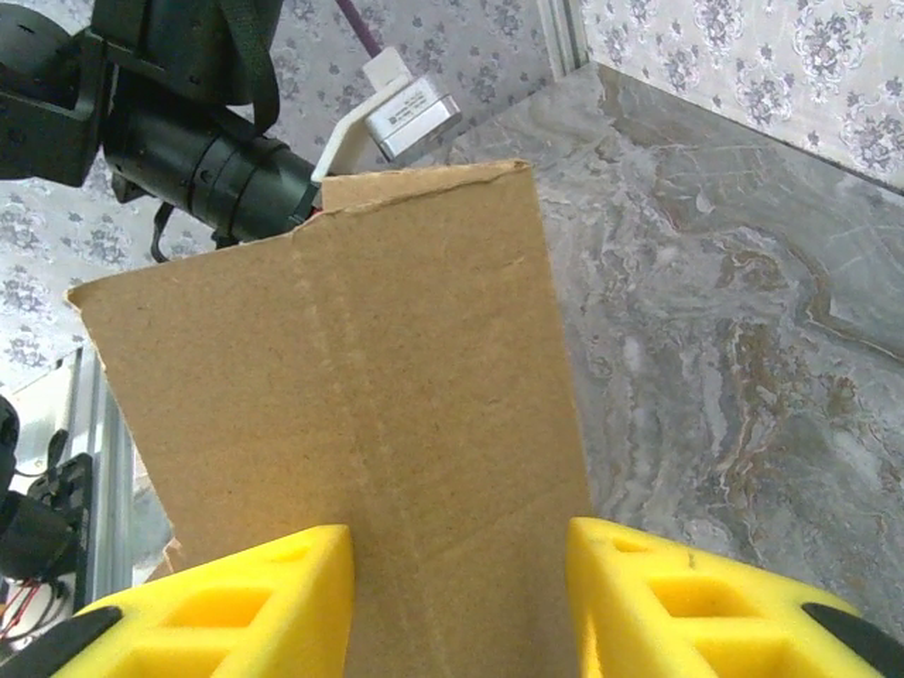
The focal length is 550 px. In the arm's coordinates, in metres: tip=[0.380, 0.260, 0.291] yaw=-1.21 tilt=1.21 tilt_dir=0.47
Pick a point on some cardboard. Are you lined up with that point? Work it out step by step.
Cardboard: at (359, 367)
Spot straight below the gripper: (460, 548)
Offset right in the image ~ -0.006 m
Offset up in the image ~ 0.016 m
Image right, in the arm's axes = (cos(yaw), sin(yaw)) = (cos(-1.21), sin(-1.21)) = (0.353, -0.936)
Image up, in the arm's axes = (-sin(yaw), cos(yaw)) = (0.936, 0.353)
Move = offset right * image right + offset up * image up = -0.006 * (0.353, -0.936) + 0.016 * (0.936, 0.353) = (0.013, 0.011) m
New position = tip + move = (0.380, 0.260) + (0.013, 0.011) = (0.393, 0.271) m
Distance to move = sqrt(0.013**2 + 0.011**2) = 0.017 m
Lined up (within 0.02 m)? 0.017 < 0.02, so yes
